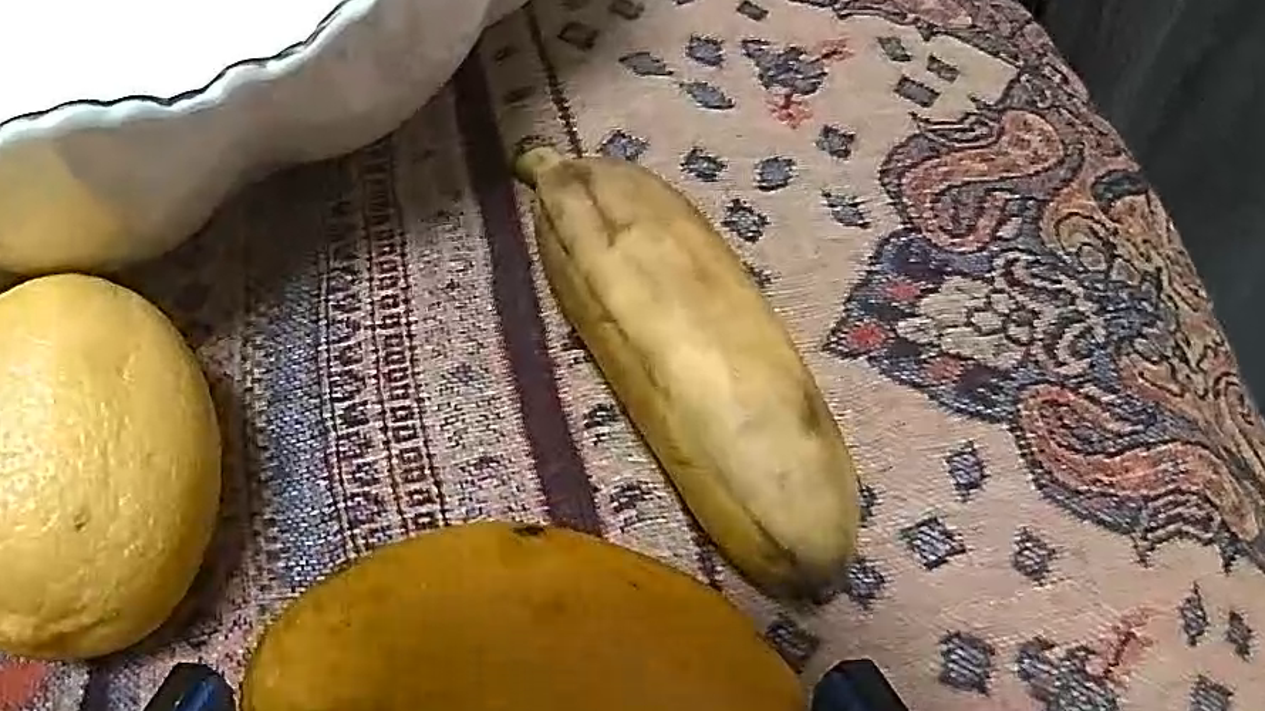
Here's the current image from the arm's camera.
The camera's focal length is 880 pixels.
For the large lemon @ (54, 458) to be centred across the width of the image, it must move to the right.
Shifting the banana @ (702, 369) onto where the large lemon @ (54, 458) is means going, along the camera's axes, 0.09 meters to the left, 0.01 meters down and 0.03 meters back.
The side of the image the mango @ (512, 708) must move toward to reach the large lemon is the left.
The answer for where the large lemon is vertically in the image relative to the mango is up.
